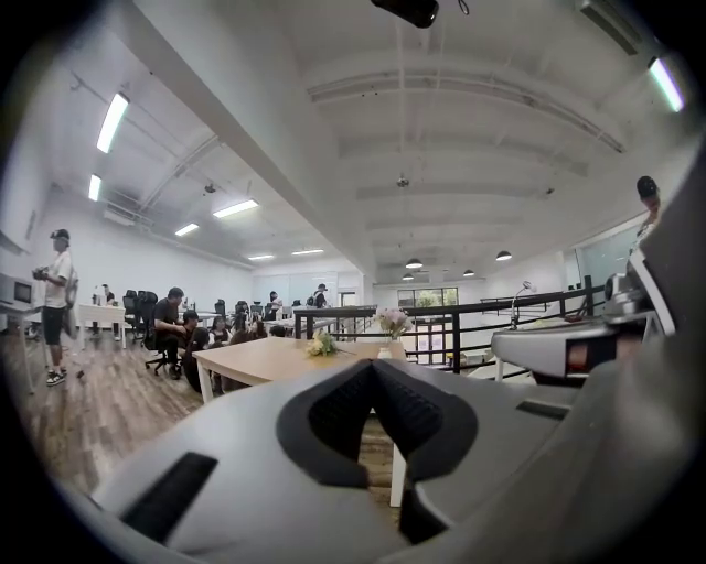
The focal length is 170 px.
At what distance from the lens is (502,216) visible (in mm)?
4059

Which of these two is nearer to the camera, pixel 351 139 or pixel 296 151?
pixel 296 151

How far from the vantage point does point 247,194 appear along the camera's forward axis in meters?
3.10

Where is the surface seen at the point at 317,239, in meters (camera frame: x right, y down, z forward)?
(-1.645, -1.465, 5.967)

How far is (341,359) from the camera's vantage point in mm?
862

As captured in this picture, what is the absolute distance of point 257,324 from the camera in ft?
8.66

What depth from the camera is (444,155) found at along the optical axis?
7.819ft

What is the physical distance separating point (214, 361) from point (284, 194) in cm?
146.5

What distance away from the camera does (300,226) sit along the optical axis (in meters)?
4.93

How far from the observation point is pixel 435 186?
3.29 meters

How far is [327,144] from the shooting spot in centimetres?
188.2

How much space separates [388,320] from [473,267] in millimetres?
7638

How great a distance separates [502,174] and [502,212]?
70.03 inches

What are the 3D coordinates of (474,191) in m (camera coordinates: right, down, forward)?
(2.646, -2.060, 3.186)

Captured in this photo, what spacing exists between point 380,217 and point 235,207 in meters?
3.55

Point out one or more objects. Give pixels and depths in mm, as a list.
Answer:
- vase [385,353]: 651 mm

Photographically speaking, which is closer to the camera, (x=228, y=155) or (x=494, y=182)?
(x=228, y=155)
